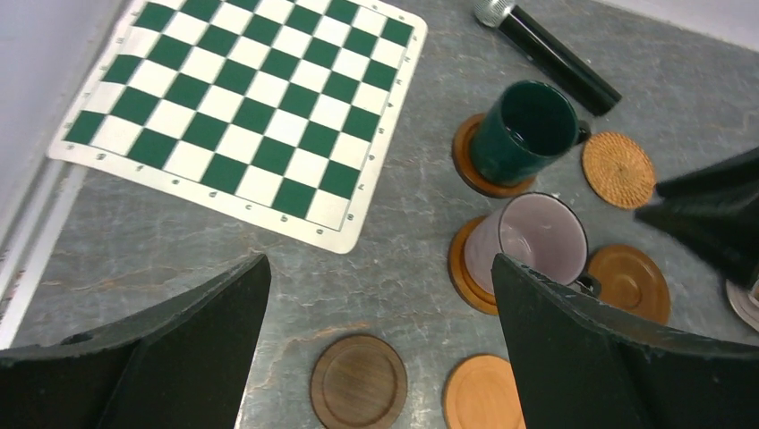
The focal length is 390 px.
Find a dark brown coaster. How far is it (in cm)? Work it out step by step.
Pixel: (359, 371)
Endpoints: (311, 381), (406, 381)
Size in pixels = 406 - 311 = 95 px
Physical size: about 8.7 cm
Distance from the camera = focal length * physical size / size in pixels = 390 * 8.7 / 95 = 35.7 cm
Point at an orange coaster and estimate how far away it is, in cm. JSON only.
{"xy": [478, 298], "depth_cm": 39.7}
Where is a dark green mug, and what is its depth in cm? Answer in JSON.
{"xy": [531, 130], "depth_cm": 44.4}
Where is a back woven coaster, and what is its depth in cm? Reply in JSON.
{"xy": [618, 167], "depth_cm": 49.8}
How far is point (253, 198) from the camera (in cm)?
39.0
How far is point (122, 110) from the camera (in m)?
0.39
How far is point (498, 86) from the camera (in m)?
0.51
